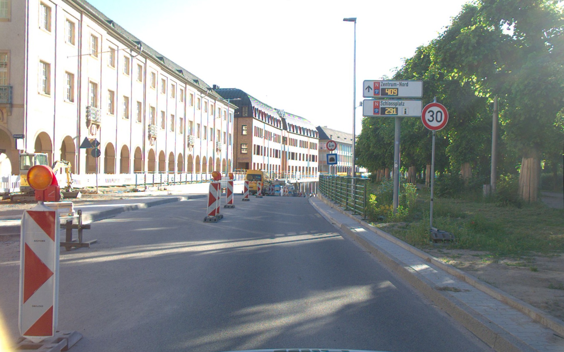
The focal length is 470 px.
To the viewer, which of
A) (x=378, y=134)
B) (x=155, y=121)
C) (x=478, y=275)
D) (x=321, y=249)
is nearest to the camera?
(x=478, y=275)

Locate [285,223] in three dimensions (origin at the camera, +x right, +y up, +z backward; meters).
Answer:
(-0.03, -1.53, -15.17)

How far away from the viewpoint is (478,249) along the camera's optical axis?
8960 mm

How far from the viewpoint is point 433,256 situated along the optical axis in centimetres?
798

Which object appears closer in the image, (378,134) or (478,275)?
(478,275)

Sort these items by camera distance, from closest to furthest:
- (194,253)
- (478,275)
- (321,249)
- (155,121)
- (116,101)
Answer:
(478,275)
(194,253)
(321,249)
(116,101)
(155,121)

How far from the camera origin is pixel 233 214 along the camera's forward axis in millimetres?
17860

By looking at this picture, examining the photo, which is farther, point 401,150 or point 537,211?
point 401,150

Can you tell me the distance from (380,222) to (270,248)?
209 inches

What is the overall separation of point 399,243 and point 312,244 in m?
1.90

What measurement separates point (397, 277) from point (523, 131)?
14.3 metres

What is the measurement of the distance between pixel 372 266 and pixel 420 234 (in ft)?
7.39

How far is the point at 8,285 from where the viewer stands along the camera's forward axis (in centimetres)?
626

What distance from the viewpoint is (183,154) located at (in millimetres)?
63764

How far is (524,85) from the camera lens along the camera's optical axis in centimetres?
1622

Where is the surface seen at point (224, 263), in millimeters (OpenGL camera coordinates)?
(-1063, -1470, -8077)

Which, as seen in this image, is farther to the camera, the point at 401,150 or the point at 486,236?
the point at 401,150

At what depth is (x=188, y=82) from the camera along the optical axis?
6369 centimetres

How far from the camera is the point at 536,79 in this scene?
16.1 metres

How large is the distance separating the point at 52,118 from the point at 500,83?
91.2 feet

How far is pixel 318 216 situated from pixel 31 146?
69.1ft

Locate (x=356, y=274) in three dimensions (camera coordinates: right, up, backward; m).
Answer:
(1.11, -1.53, -7.48)

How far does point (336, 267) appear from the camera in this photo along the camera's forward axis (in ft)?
26.3
